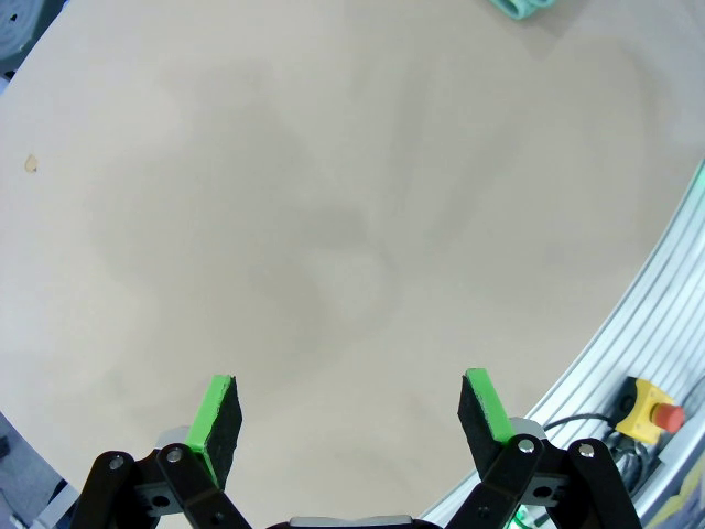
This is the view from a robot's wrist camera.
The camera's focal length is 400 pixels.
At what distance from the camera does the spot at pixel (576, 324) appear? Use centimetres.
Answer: Roughly 31.4 centimetres
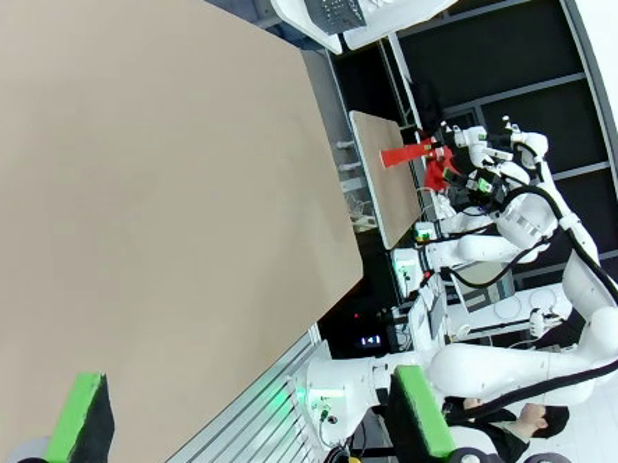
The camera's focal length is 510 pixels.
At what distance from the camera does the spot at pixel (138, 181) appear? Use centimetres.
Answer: Roughly 53.1 centimetres
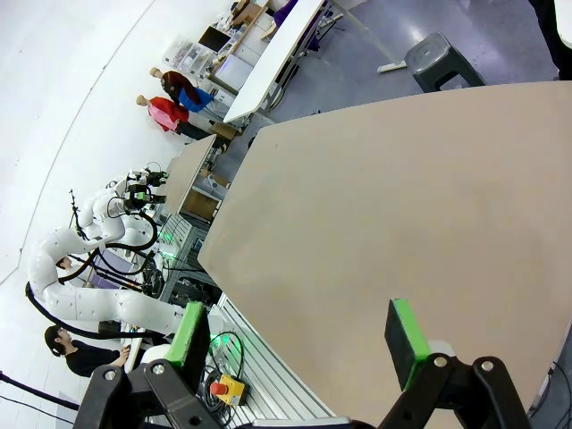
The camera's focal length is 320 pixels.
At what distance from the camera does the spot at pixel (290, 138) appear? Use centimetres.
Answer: Roughly 100.9 centimetres
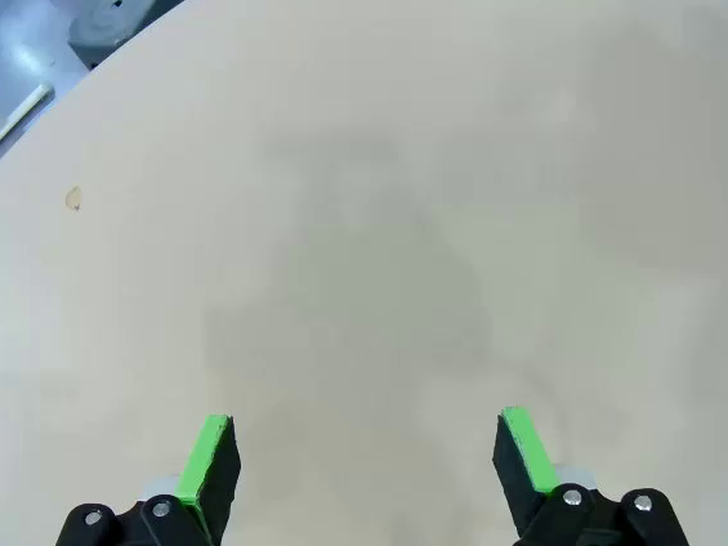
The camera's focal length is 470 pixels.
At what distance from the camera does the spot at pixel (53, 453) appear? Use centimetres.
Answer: Roughly 26.4 centimetres
